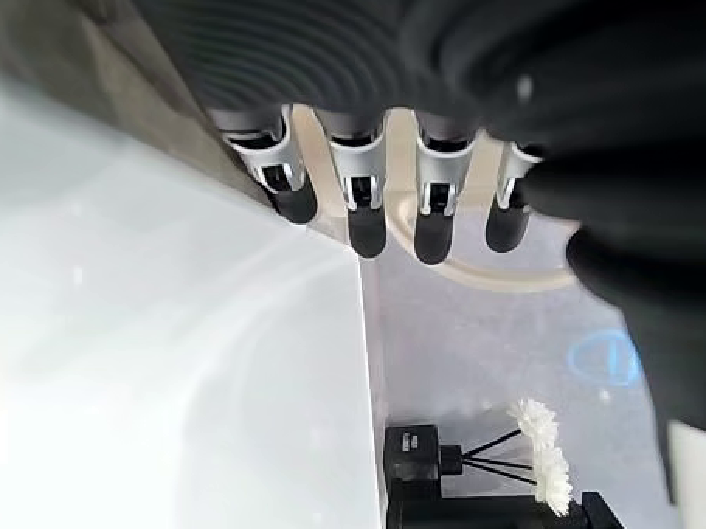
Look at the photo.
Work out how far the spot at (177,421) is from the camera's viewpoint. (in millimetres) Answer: 137
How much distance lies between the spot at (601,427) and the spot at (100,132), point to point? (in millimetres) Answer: 445
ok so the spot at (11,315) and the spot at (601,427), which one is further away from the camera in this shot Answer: spot at (601,427)
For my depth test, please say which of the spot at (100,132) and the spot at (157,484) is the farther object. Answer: spot at (157,484)
